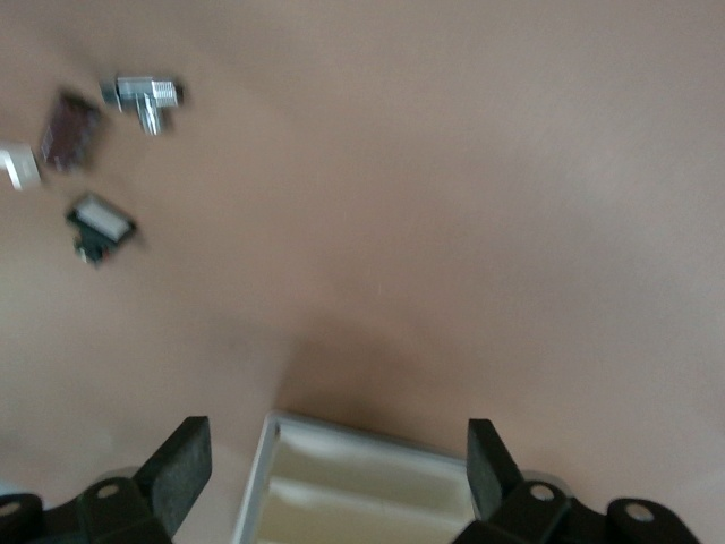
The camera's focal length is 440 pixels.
Please state the horizontal and vertical adjustment that aligns the gripper's axis with the white curved clamp. Use mm. Count right and up as positive.
(-291, 147)
Compute the depth of the white curved clamp in camera coordinates. Use mm.
375
